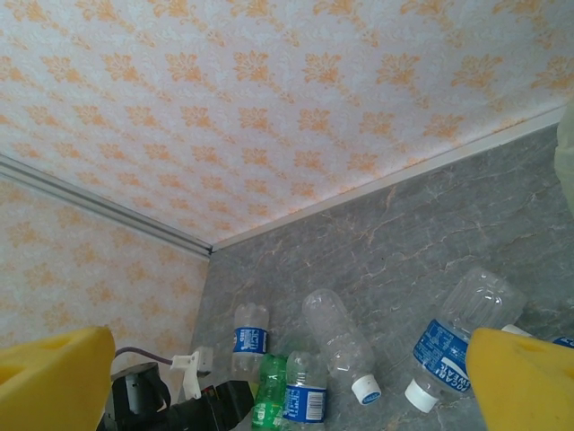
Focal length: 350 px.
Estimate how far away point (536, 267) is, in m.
0.380
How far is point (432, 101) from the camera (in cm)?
47.3
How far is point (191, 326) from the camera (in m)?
0.923
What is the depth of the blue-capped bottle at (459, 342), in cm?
36.8
